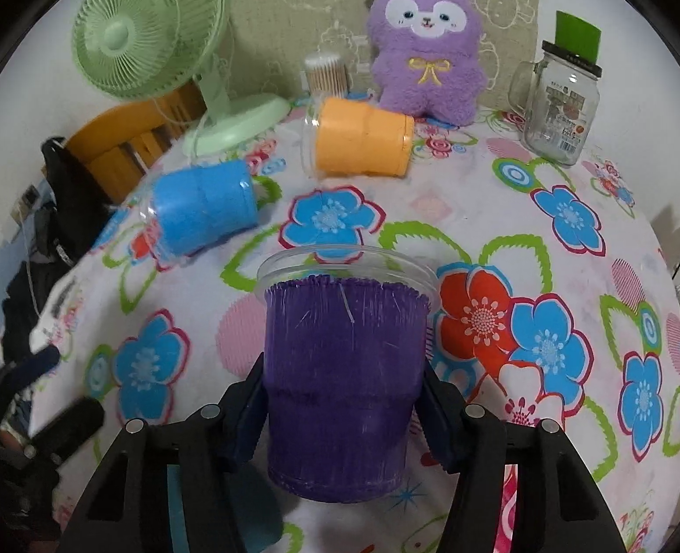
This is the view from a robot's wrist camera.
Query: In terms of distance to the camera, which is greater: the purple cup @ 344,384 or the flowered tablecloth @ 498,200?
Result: flowered tablecloth
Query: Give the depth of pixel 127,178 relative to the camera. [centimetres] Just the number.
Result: 55.9
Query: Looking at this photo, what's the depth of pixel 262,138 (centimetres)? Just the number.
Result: 29.7
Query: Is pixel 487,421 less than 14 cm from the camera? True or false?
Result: true
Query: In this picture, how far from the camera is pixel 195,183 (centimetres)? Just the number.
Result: 15.7
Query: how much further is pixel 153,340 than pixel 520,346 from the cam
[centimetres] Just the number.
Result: 3.4
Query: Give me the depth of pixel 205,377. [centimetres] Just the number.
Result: 14.1
